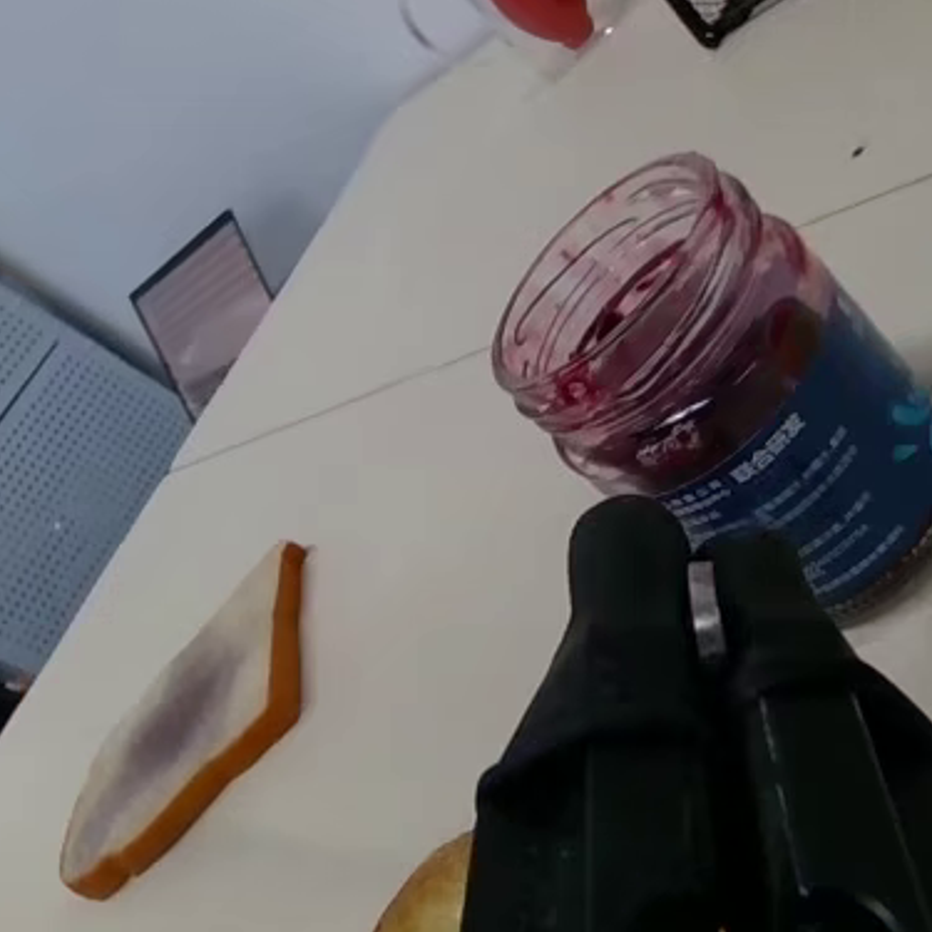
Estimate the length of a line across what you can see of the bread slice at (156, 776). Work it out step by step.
Physical size ≈ 13.8 cm
Edge pixels: (63, 882), (296, 620)
Apparent size = sqrt((296 - 63)^2 + (882 - 620)^2) = 351 px
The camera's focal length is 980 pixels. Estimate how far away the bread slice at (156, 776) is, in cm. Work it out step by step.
Depth = focal length * physical size / apparent size = 980 * 13.8 / 351 = 38.5 cm
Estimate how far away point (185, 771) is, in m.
0.36
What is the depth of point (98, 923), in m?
0.37
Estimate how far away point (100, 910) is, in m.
0.37
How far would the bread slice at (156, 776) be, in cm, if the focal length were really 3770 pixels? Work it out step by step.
Depth = focal length * physical size / apparent size = 3770 * 13.8 / 351 = 148.2 cm
